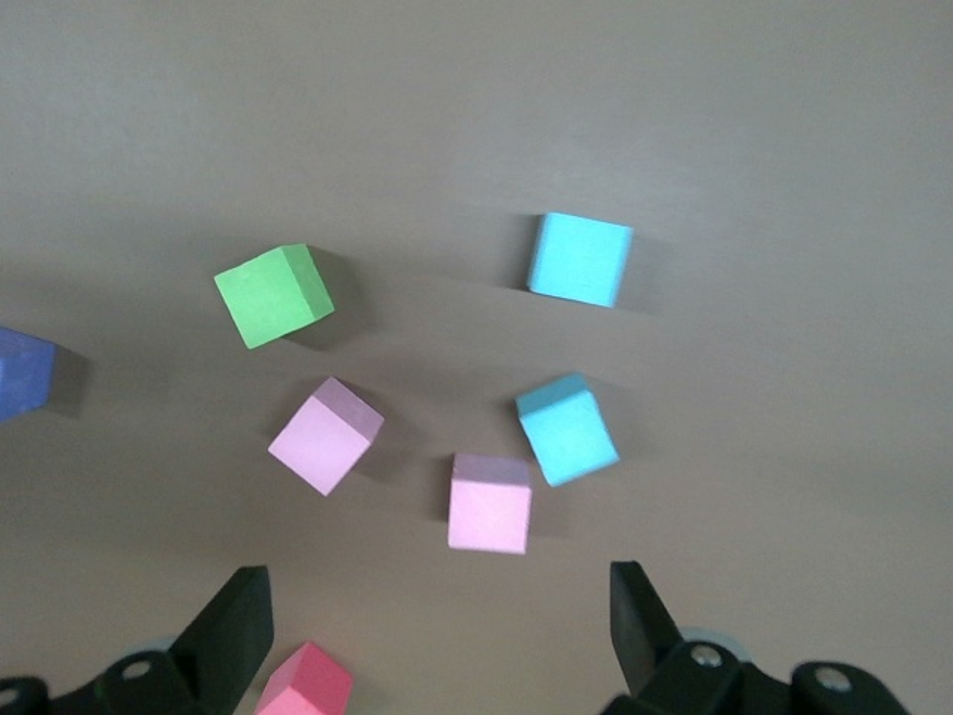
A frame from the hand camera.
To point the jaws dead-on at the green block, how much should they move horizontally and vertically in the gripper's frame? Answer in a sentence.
Move 13.8 cm left and 7.7 cm up.
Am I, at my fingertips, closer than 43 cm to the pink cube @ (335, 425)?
yes
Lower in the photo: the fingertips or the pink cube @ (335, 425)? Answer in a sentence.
In the photo, the fingertips appear lower than the pink cube @ (335, 425).
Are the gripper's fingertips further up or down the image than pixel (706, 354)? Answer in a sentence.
In the image, the gripper's fingertips appear further down.
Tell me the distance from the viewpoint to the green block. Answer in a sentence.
It's about 42.7 cm away.
